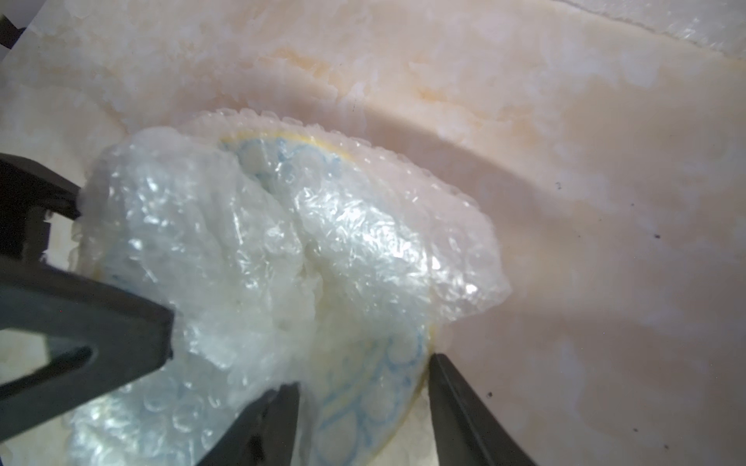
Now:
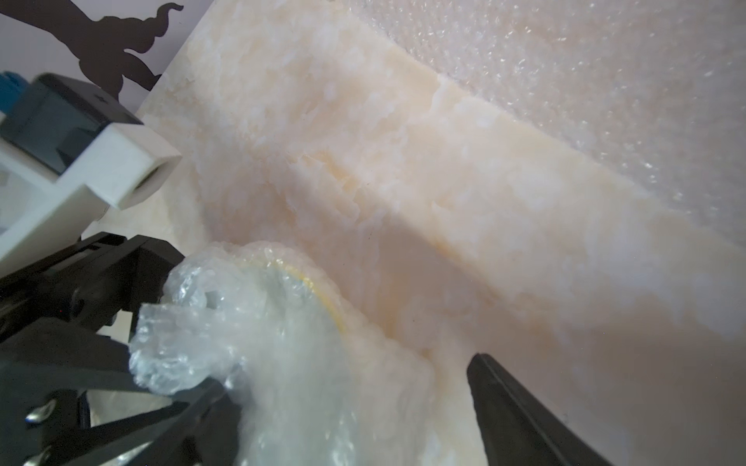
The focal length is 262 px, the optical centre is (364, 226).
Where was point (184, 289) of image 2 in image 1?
moved
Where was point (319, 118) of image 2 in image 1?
[279, 23]
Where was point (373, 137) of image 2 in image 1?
[346, 26]
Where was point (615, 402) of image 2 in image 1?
[603, 166]
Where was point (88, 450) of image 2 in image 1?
moved
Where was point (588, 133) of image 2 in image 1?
out of view
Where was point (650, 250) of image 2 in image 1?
[602, 53]
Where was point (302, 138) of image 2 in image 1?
[263, 45]
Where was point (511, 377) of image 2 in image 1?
on the gripper
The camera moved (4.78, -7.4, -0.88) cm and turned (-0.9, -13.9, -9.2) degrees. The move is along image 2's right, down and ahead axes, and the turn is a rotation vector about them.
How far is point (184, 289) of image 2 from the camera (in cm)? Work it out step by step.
In image 1: it moved, so can't triangulate
Depth by eye ≈ 11.5 cm
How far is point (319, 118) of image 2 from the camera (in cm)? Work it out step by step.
In image 1: (279, 23)
Lens distortion: small, but non-square pixels can throw off triangulation
Depth by eye ≈ 22.1 cm
